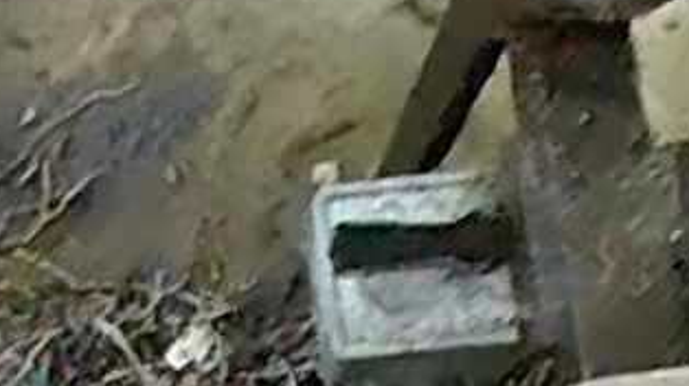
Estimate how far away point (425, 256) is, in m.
0.644
